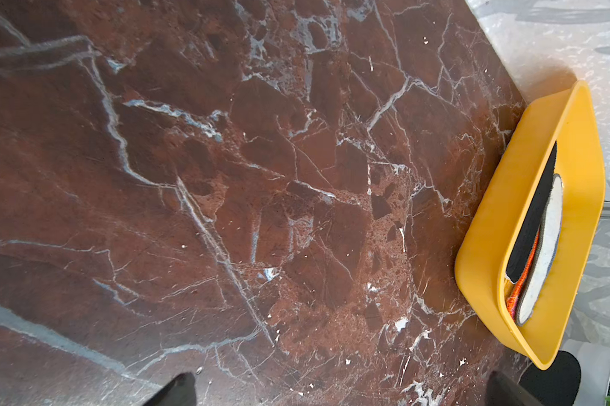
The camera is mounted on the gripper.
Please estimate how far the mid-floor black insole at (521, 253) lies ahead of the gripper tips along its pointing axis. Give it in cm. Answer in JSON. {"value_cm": 28.3}
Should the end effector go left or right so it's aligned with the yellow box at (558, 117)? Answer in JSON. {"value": "right"}
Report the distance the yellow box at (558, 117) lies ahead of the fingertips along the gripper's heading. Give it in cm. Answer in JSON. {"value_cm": 32.7}
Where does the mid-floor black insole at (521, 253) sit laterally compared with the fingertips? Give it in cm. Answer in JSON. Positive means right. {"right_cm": 25.3}
